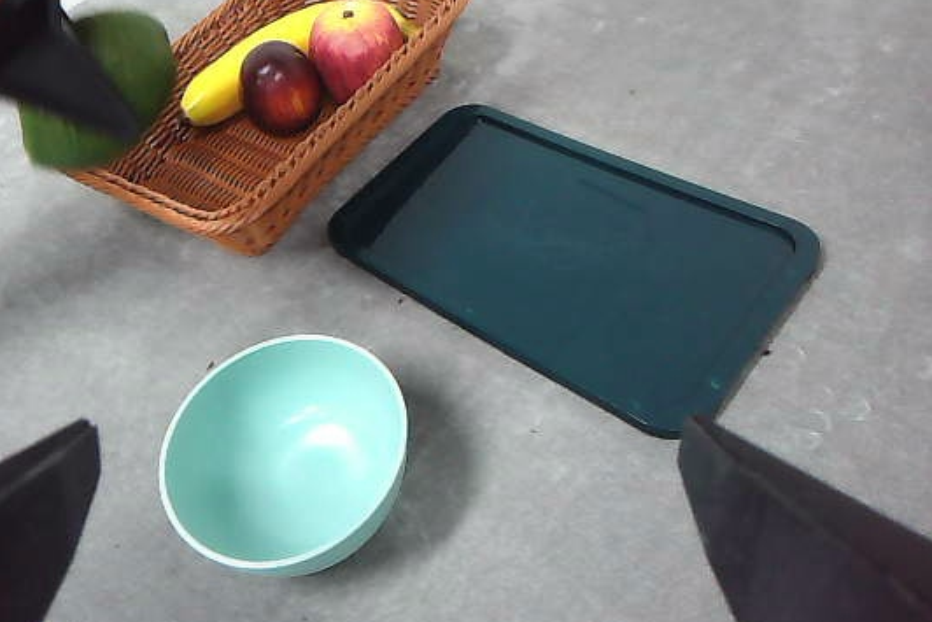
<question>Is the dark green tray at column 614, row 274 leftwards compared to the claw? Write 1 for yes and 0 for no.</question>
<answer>0</answer>
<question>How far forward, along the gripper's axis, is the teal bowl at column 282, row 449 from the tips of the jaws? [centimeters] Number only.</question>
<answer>25.3</answer>
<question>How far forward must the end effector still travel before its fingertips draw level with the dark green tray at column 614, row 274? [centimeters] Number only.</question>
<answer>32.3</answer>
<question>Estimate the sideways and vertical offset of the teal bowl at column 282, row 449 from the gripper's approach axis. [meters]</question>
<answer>0.057 left and 0.180 down</answer>
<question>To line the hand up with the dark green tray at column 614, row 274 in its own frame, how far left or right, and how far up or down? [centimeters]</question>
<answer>13.2 right and 10.7 down</answer>
